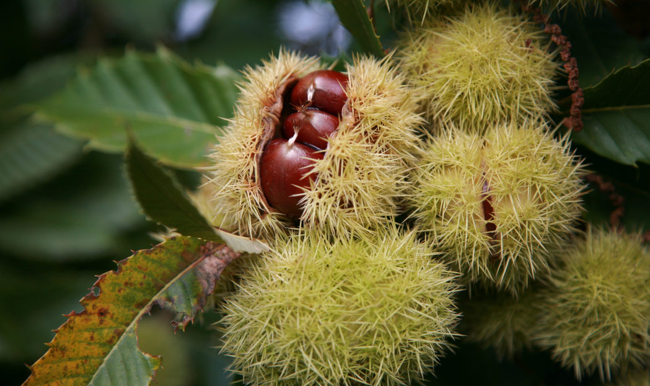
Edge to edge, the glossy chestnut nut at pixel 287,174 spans 23 millimeters.
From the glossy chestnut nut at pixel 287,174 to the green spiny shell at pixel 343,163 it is 19 millimeters.
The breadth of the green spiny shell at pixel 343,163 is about 73 millimeters.
